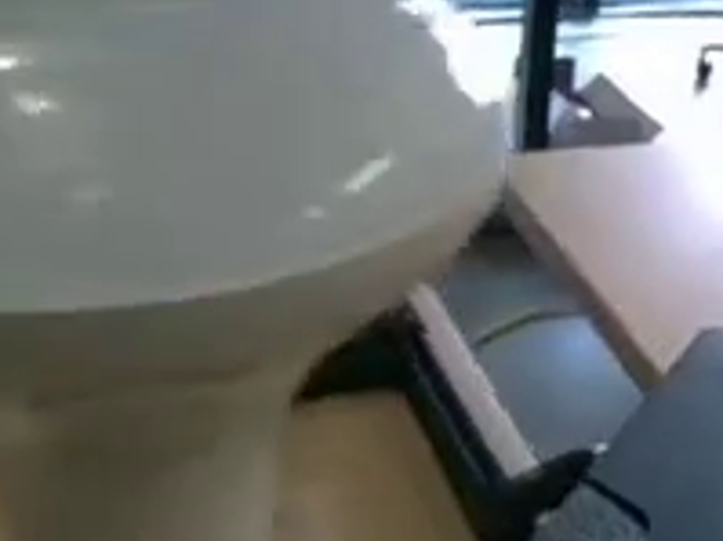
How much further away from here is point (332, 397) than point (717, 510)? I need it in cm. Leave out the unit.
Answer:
54.7
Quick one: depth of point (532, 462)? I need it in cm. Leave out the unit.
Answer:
53.7
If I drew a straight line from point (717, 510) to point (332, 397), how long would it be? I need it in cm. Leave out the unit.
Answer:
55.0
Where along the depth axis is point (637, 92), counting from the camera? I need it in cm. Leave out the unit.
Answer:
278.2
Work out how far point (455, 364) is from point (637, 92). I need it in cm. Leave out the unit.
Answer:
230.2
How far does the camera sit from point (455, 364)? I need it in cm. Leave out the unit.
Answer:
61.5
